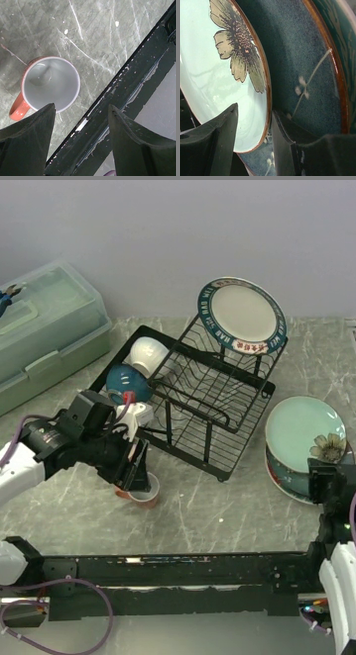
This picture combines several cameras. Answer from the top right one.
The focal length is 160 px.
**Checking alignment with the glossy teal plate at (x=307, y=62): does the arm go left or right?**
right

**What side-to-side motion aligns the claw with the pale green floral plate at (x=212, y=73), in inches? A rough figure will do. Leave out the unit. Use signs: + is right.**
-2

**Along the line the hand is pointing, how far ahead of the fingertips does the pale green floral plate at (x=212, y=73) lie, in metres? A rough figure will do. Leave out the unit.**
0.06

